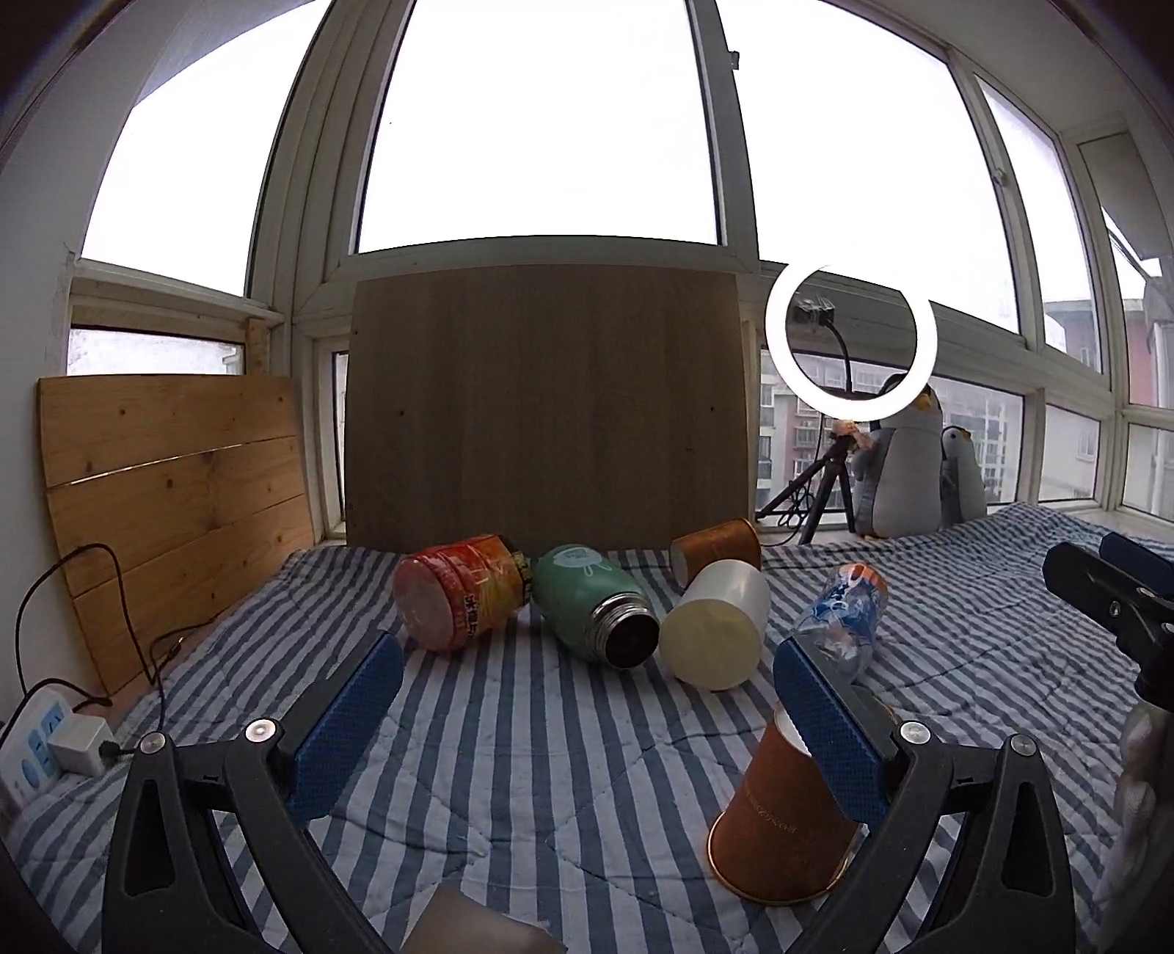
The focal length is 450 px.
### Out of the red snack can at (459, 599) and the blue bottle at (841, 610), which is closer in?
The blue bottle.

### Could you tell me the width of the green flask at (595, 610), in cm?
~7.5 cm.

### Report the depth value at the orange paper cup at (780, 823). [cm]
~12.5 cm.

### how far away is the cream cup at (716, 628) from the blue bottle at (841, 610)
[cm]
~9.2 cm.

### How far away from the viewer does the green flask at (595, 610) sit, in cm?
~31.3 cm.

